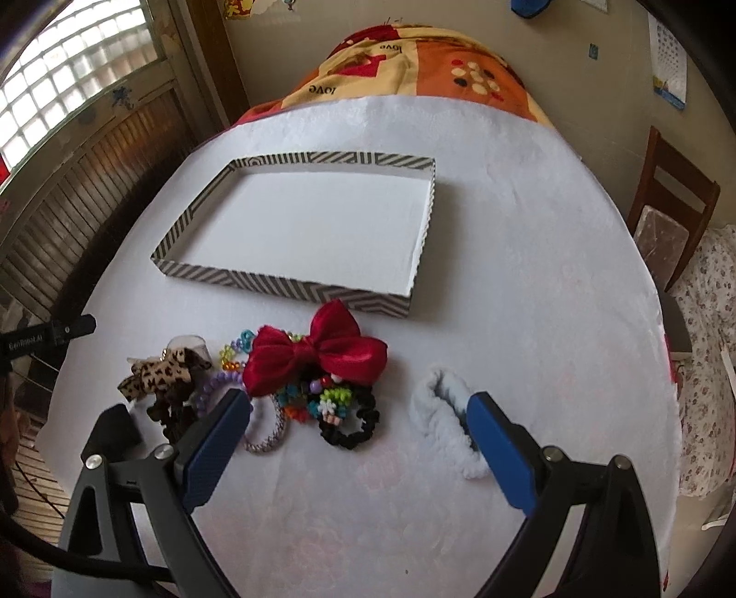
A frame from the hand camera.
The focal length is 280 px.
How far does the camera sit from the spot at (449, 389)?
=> 174 mm or so.
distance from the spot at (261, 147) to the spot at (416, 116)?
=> roughly 272 mm
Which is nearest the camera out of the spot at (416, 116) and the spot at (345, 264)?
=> The closer one is the spot at (345, 264).
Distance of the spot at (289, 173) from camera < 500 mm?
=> yes
